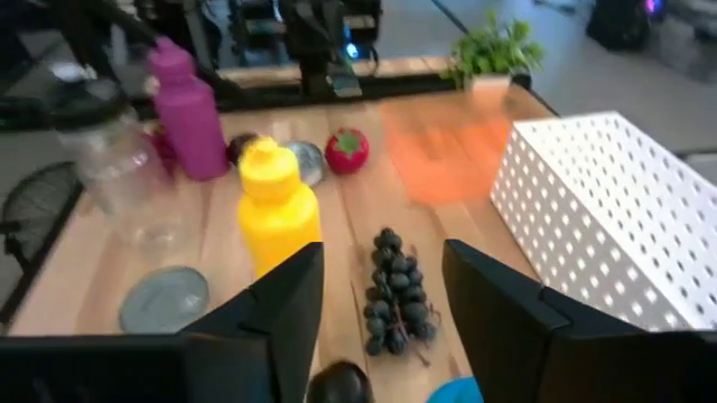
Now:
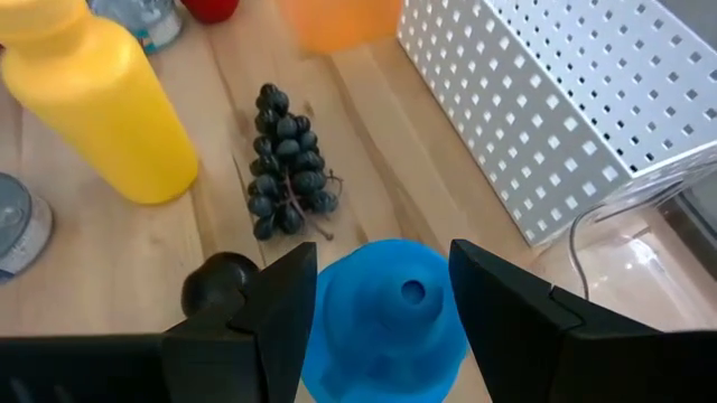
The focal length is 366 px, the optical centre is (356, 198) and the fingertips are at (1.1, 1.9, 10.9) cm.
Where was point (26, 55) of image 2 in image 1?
[256, 201]
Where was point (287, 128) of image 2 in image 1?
[400, 265]
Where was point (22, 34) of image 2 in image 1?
[267, 195]
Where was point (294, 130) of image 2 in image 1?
[406, 267]
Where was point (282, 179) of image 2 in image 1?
[393, 306]
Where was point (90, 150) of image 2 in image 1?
[266, 264]
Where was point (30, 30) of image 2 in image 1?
[270, 192]
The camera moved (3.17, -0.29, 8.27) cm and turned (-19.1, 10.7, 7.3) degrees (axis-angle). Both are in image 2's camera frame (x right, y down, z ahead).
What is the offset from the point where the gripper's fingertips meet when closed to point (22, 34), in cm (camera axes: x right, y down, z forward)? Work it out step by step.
Same point in image 1: (267, 195)
Lens distortion: small
With the camera's turn undone = (267, 195) rotated by (19.1, -10.7, -7.3) degrees = (174, 81)
Disparity in x = 174 − 22 = 152 px
Pixels from centre = 174 − 356 = -182 px
Depth = (focal length × move right − pixels from centre × move ahead) / disparity = (366 × 3.17 − (-182) × 8.27) / 152 = (1160.22 − (-1505.14)) / 152 = 2665.36 / 152 = 17.5 cm
Right of the camera ≈ -16.1 cm
Down from the camera ≈ -8.0 cm
Offset = (right, down, depth) − fingertips = (-16.1, -8.0, 17.5) − (1.1, 1.9, 10.9) = (-17.2, -9.9, 6.6) cm
Between the fingers? no
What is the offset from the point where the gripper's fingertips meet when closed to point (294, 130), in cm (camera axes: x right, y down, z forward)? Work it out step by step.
Same point in image 1: (406, 267)
Lens distortion: small
With the camera's turn undone = (406, 267) rotated by (19.1, -10.7, -7.3) degrees = (337, 141)
Disparity in x = 337 − 294 = 43 px
Pixels from centre = 337 − 356 = -19 px
Depth = (focal length × move right − pixels from centre × move ahead) / disparity = (366 × 3.17 − (-19) × 8.27) / 43 = (1160.22 − (-157.13)) / 43 = 1317.35 / 43 = 30.6 cm
Right of the camera = (x − centre x) × depth / focal length = (294 − 356) × 30.6 / 366 = -5.2 cm
Down from the camera = (y − centre y) × depth / focal length = (130 − 198) × 30.6 / 366 = -5.7 cm
Offset = (right, down, depth) − fingertips = (-5.2, -5.7, 30.6) − (1.1, 1.9, 10.9) = (-6.3, -7.6, 19.7) cm
Between the fingers? no
